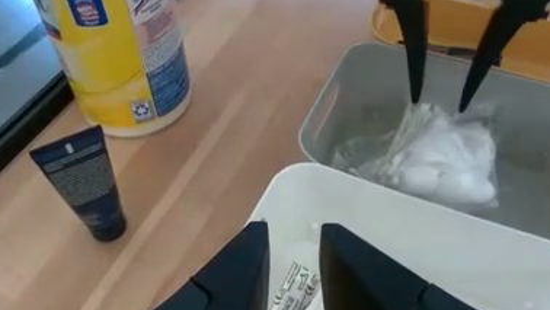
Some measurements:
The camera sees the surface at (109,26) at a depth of 335 millimeters.
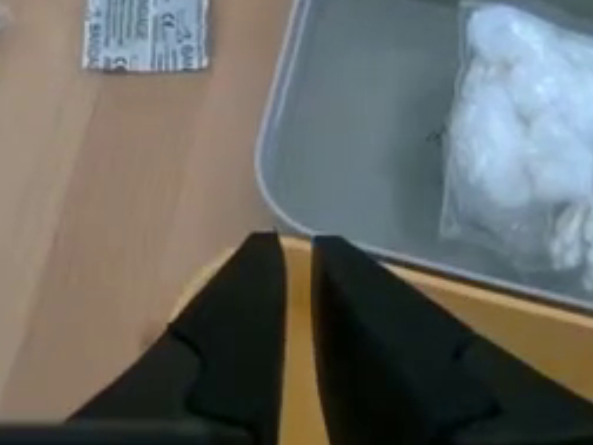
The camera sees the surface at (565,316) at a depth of 241 millimeters.
